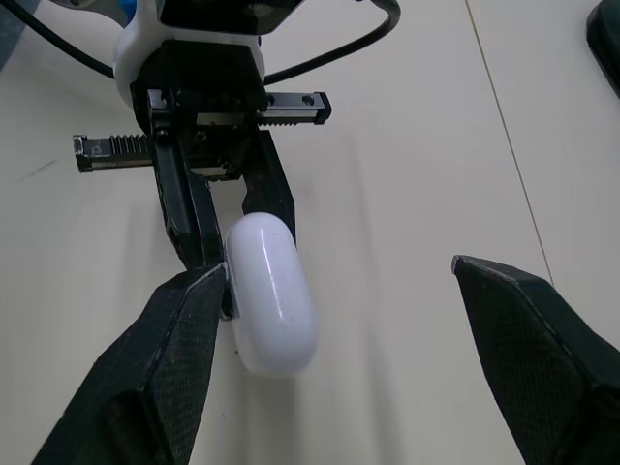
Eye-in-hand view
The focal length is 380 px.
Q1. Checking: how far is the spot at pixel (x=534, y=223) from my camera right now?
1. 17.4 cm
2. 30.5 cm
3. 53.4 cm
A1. 2

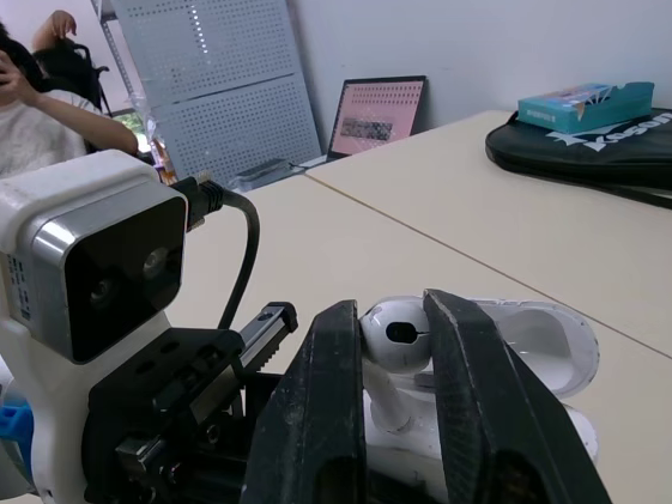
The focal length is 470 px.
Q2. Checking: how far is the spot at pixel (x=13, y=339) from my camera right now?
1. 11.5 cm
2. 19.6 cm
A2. 1

